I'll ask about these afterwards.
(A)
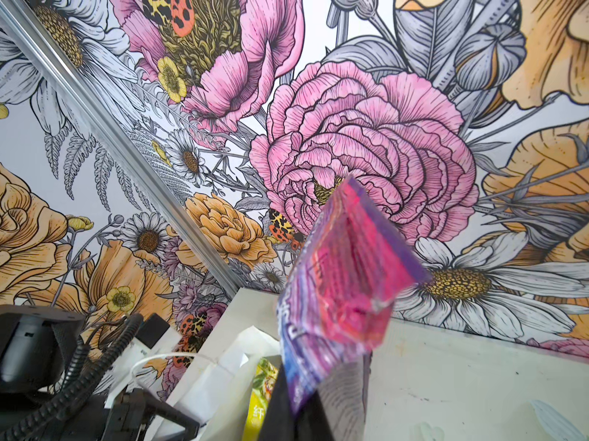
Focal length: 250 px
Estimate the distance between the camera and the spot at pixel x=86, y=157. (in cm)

About 52.2 cm from the camera.

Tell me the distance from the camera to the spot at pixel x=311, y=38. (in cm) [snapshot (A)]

The depth is 28.4 cm.

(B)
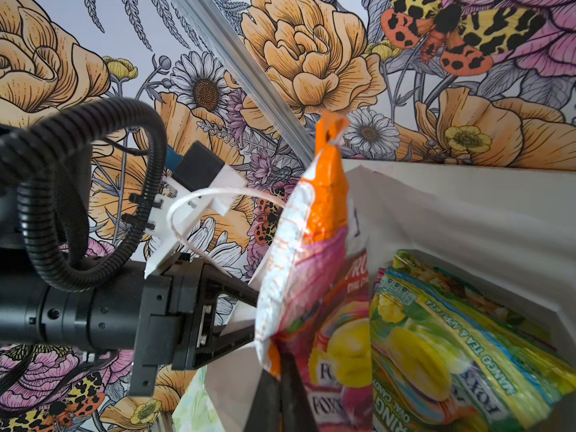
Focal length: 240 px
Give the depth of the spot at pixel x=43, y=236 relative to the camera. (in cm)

Around 9.4 cm.

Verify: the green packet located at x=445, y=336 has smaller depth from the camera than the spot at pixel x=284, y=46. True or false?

True

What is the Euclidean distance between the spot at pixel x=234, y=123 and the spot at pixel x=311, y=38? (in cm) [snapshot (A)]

Straight line: 17.4 cm.

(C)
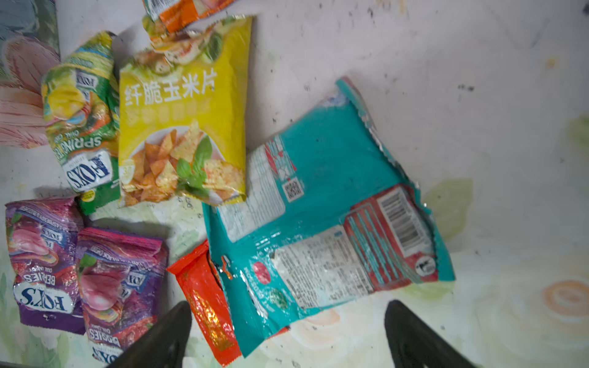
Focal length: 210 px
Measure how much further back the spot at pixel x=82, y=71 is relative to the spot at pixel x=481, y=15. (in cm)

Depth difference is 7.3 cm.

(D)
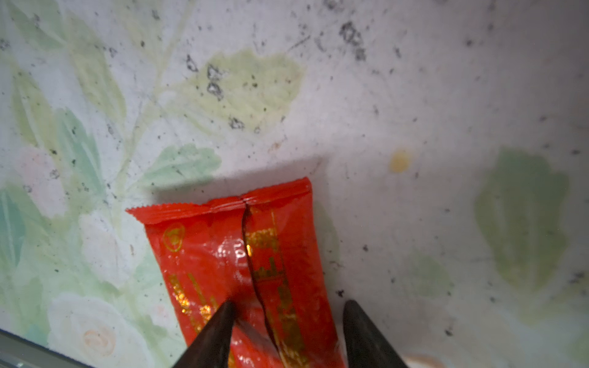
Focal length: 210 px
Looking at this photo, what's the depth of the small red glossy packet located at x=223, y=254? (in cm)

Looks like 8.1 cm.

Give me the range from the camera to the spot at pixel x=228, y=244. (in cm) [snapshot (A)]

The camera is 68.4 cm from the spot at pixel x=228, y=244.

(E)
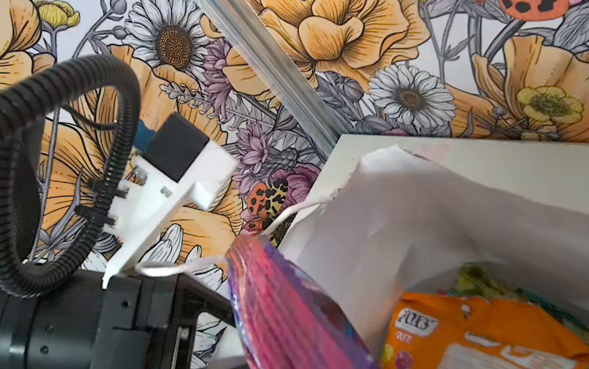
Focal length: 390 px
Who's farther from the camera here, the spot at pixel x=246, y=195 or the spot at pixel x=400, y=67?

That's the spot at pixel x=246, y=195.

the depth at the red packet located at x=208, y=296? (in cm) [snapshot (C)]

It's about 18.7 cm away.

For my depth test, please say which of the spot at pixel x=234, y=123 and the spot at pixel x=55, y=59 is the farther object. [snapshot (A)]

The spot at pixel x=55, y=59 sits farther back.

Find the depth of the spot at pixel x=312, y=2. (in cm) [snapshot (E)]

48.0 cm or so.

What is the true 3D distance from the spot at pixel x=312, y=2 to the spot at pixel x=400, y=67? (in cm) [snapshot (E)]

Looks like 13.2 cm.

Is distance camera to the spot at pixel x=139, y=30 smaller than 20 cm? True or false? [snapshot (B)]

False

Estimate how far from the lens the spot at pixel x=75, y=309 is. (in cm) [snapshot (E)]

It's roughly 18.1 cm from the lens.

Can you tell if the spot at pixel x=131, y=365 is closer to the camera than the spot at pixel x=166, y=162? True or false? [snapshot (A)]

True

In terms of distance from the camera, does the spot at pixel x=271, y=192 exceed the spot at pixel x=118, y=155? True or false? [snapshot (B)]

True

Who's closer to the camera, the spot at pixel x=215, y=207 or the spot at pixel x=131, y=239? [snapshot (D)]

The closer one is the spot at pixel x=215, y=207.

